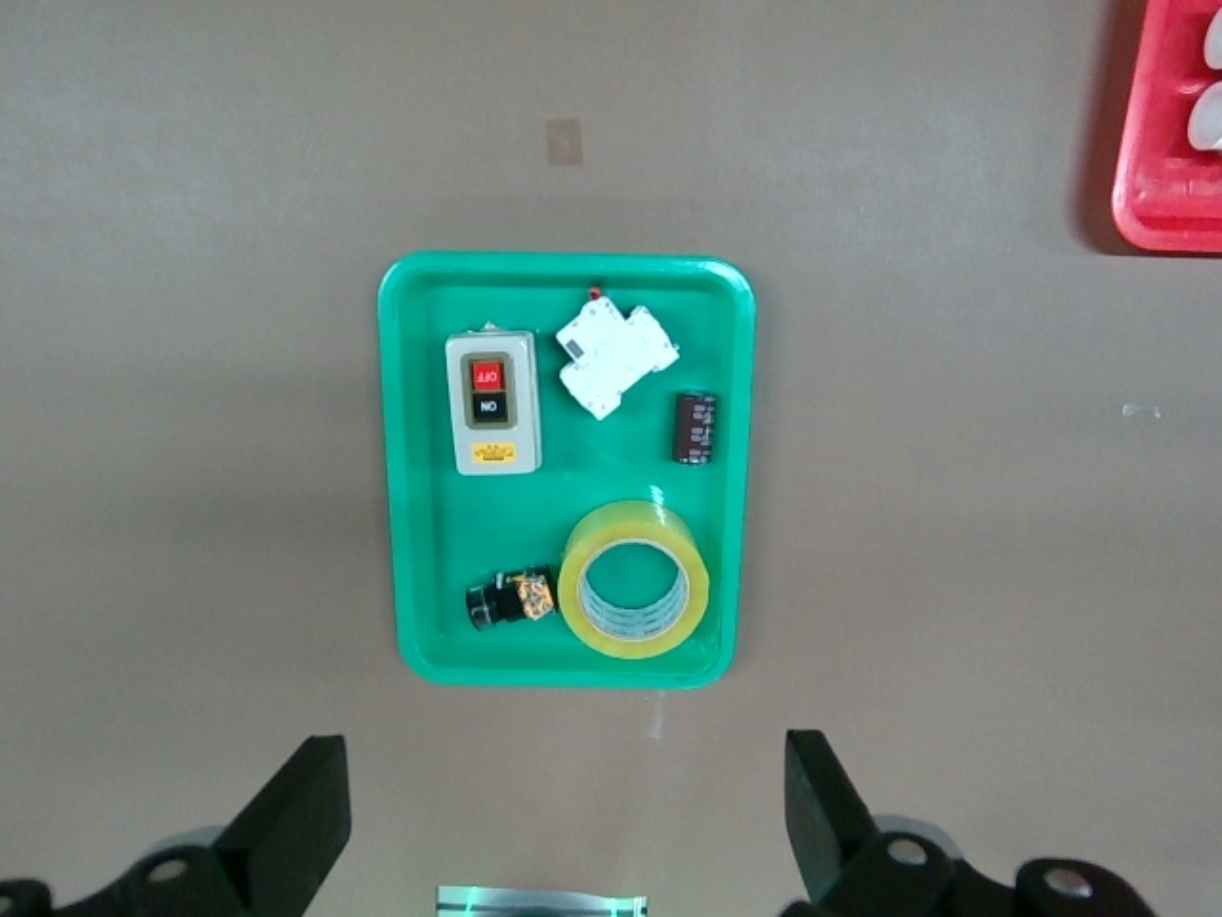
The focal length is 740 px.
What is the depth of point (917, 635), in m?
0.606
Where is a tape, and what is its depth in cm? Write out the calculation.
Location: (646, 631)
Endpoints: (632, 501), (632, 658)
Apparent span = 658 - 501 = 157 px
Real span ≈ 11.7 cm
Distance = focal length * real span / apparent span = 740 * 11.7 / 157 = 55.1 cm
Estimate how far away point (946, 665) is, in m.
0.613
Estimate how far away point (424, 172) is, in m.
0.517
